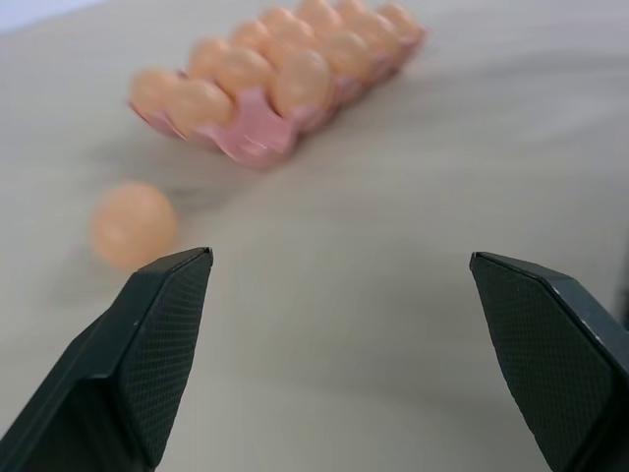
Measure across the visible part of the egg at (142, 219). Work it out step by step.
True span ≈ 4.1 cm
Edge pixels: (93, 245), (172, 205)
Span in pixels = √((172 - 93)² + (245 - 205)²) = 89 px
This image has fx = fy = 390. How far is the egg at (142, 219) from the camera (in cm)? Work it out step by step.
Distance from the camera = focal length · true span / span in pixels = 390 · 4.1 / 89 = 18.0 cm
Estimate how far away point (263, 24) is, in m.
0.297
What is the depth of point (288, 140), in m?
0.242
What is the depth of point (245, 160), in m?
0.243
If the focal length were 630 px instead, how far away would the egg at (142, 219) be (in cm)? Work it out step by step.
Distance from the camera = focal length · true span / span in pixels = 630 · 4.1 / 89 = 29.0 cm
